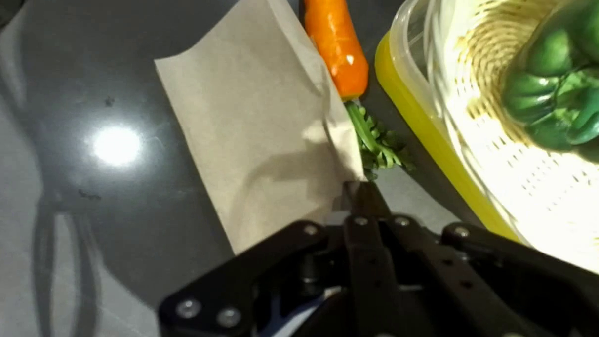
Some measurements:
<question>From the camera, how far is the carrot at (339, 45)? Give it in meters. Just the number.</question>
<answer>0.224</answer>
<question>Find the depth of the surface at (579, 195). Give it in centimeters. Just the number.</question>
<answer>22.2</answer>
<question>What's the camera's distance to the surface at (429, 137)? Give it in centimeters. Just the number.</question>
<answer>23.9</answer>
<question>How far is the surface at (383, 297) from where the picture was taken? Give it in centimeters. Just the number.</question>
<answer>8.2</answer>
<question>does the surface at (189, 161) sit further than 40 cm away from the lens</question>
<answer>nope</answer>
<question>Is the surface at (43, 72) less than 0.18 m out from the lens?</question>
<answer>nope</answer>
